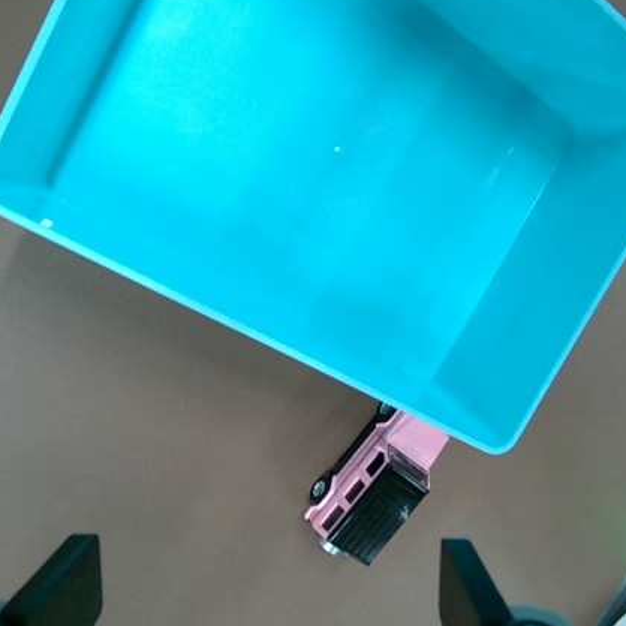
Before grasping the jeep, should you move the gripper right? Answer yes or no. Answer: Yes
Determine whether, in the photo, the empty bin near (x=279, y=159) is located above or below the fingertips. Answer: Above
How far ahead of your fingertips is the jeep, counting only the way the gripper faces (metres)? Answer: 0.23 metres
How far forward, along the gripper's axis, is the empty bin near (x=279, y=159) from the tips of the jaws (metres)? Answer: 0.22 metres
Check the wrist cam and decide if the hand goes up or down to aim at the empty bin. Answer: Up
